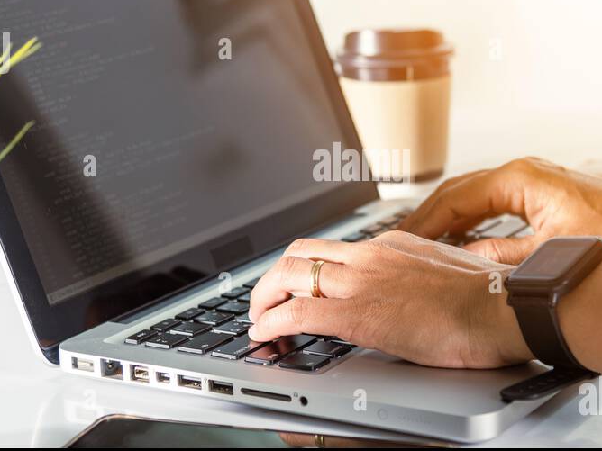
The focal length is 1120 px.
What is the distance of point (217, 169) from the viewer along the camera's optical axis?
3.44 ft

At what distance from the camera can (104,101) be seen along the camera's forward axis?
0.95m

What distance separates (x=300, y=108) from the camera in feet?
3.89

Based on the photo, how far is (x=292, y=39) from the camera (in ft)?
4.00

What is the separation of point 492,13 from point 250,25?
2.82ft

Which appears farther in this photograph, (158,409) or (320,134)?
(320,134)

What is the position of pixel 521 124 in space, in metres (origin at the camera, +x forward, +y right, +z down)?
(1.73, 0.34, -0.16)

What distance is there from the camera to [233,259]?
1.02 metres

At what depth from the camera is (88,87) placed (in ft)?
3.09

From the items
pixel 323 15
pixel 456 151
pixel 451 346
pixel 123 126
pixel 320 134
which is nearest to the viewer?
pixel 451 346

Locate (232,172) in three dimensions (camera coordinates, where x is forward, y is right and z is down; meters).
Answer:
(1.06, -0.06, -0.05)

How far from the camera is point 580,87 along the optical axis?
1.87m

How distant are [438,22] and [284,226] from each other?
966 millimetres

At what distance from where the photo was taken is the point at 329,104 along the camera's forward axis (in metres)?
1.23

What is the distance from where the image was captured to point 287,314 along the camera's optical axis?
31.2 inches

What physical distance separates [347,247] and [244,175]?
26cm

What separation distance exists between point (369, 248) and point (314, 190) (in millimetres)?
330

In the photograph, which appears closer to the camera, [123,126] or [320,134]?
[123,126]

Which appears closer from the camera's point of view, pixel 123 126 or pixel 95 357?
pixel 95 357

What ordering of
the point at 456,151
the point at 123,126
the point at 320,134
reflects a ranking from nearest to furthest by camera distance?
1. the point at 123,126
2. the point at 320,134
3. the point at 456,151

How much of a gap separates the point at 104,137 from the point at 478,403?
1.36ft

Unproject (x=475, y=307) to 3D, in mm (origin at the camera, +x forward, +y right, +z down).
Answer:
(768, 120, 57)

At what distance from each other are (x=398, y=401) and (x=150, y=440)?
159mm
